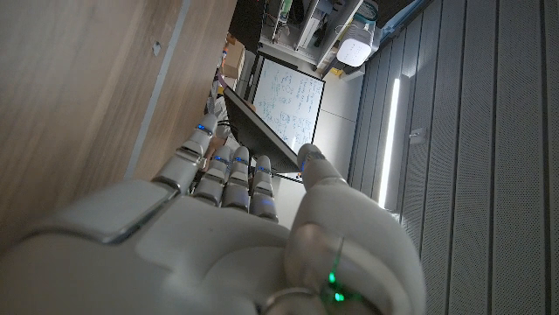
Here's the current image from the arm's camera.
**Question:** Where along the depth axis is point (382, 35), counting from the camera (meters)? Roughly is fine.
**Answer:** Maybe 2.4 meters.

**Question:** Hey, which is nearer the camera, point (387, 105) or point (134, 23)?
**Answer:** Point (134, 23) sits closer.

**Question:** i need the depth for point (163, 102)
Give it in meters. Roughly is fine.
**Answer:** I'd estimate 0.3 meters.

**Question:** Please tell me the depth of point (444, 144) as seen from the camera. Give it in meters. Roughly is fine.
**Answer:** I'd estimate 1.5 meters.

